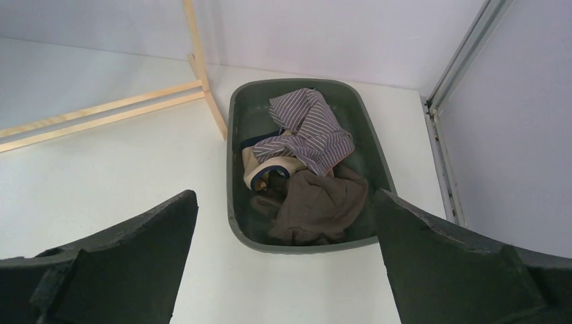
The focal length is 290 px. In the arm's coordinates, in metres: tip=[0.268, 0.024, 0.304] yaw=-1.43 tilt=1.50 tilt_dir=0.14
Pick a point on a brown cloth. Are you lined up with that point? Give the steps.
Brown cloth: pixel (322, 205)
Spot straight below the gripper: (280, 300)
Gap right in the image ≈ 0.059 m
Gap up in the image ≈ 0.118 m
Image right, in the arm's axes = (cos(yaw), sin(yaw)) = (cos(-1.43), sin(-1.43)) = (0.140, -0.990)
Image up, in the arm's axes = (-sin(yaw), cos(yaw)) = (0.990, 0.140)
Move = gap right × image right + gap up × image up = 0.059 × (0.140, -0.990) + 0.118 × (0.990, 0.140) = (0.125, -0.042) m
New position = tip + move = (0.268, 0.024) + (0.125, -0.042) = (0.393, -0.018) m
Distance to move = √(0.125² + (-0.042)²) = 0.132 m
Lined up (within 0.02 m)? 0.132 ≥ 0.02, so no
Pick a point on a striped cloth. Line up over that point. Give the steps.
Striped cloth: pixel (320, 143)
Spot straight below the gripper: (280, 300)
Gap right in the image ≈ 0.059 m
Gap up in the image ≈ 0.213 m
Image right, in the arm's axes = (cos(yaw), sin(yaw)) = (cos(-1.43), sin(-1.43)) = (0.140, -0.990)
Image up, in the arm's axes = (-sin(yaw), cos(yaw)) = (0.990, 0.140)
Move = gap right × image right + gap up × image up = 0.059 × (0.140, -0.990) + 0.213 × (0.990, 0.140) = (0.219, -0.029) m
New position = tip + move = (0.268, 0.024) + (0.219, -0.029) = (0.487, -0.005) m
Distance to move = √(0.219² + (-0.029)²) = 0.221 m
Lined up before the move (within 0.02 m)? 0.221 ≥ 0.02, so no
